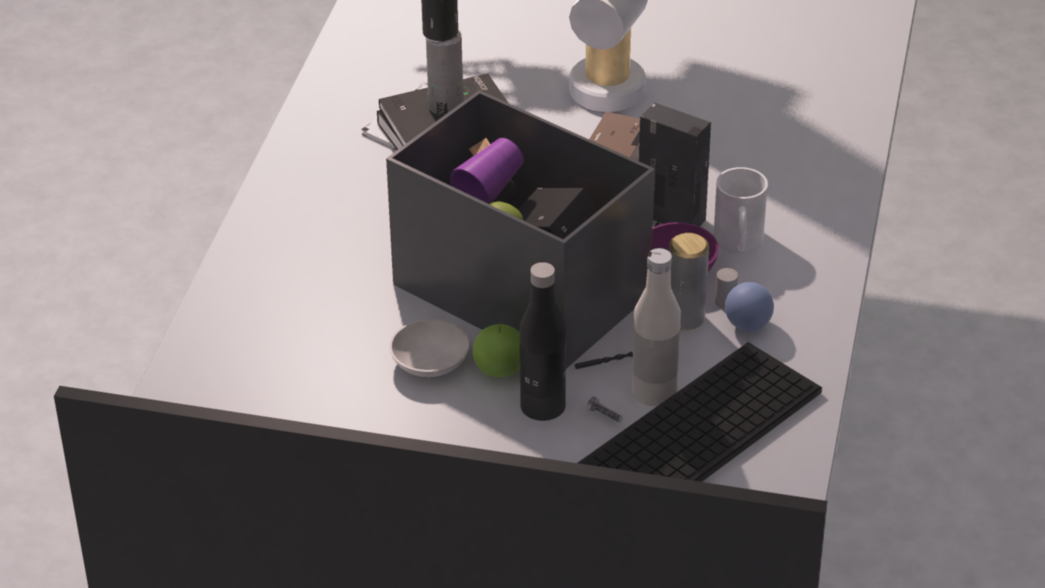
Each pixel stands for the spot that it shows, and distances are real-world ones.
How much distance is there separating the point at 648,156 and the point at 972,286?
1.50 m

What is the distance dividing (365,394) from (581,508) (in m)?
0.45

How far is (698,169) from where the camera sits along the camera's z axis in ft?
11.00

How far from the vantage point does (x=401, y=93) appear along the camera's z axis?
3.61 metres

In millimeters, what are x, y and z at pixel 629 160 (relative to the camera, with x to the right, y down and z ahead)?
(143, -178, 3192)

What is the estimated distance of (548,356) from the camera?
305.2 centimetres

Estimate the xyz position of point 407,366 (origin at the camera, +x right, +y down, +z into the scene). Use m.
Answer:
(-0.153, 0.096, 3.163)

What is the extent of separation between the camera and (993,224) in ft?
15.87

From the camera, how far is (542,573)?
2.92 meters

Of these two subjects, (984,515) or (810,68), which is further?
(984,515)

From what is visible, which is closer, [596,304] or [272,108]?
[596,304]

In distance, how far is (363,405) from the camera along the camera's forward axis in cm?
314.9

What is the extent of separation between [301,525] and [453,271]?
17.98 inches

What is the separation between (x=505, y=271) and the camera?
3.17 m

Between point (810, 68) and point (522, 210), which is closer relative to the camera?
point (522, 210)

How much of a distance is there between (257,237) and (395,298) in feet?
0.81

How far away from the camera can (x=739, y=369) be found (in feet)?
10.41
